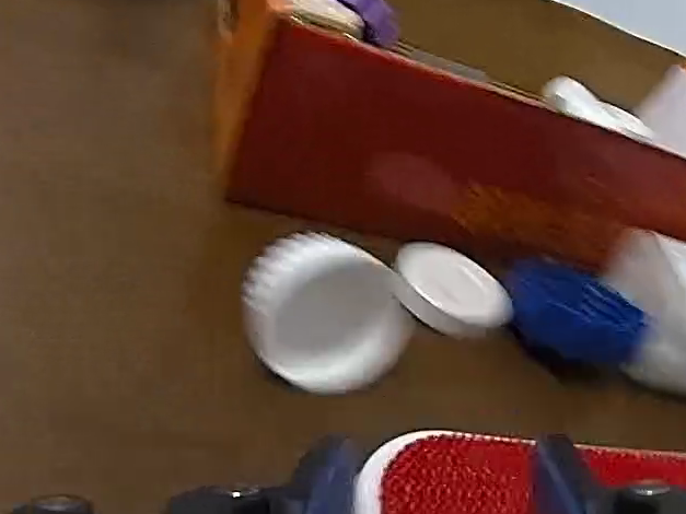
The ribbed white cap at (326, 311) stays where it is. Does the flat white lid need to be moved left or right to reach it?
Left
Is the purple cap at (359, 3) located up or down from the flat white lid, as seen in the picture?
Up
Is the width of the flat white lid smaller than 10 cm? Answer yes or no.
Yes
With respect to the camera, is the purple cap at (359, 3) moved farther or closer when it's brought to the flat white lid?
Closer
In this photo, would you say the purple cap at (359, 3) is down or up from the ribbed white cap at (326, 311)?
Up
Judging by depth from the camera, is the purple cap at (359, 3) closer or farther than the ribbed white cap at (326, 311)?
Farther
